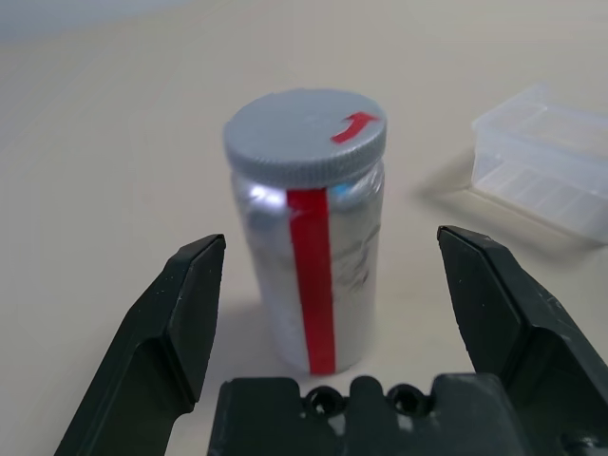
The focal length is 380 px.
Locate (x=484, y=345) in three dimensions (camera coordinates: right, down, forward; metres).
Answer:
(0.044, 0.028, 0.091)

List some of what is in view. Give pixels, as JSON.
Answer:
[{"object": "bottle", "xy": [309, 233]}]

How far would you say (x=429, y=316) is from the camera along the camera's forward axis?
0.187 meters

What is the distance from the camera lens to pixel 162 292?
87 mm

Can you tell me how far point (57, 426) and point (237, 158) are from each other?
0.146 metres

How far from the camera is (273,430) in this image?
0.057m

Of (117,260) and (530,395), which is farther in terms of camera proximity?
(117,260)

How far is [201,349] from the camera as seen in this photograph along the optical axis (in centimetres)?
9.7

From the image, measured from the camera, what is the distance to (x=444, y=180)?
0.863ft

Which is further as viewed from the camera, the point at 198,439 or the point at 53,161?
the point at 53,161

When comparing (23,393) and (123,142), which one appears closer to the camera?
(23,393)

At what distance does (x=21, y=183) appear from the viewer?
0.294 m

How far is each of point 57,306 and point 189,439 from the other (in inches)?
4.39

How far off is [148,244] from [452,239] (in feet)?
0.621

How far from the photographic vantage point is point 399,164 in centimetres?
28.2

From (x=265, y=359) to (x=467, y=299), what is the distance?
0.340ft

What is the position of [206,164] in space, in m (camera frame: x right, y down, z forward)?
(-0.080, -0.053, 0.303)

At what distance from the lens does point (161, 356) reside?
7.8 centimetres
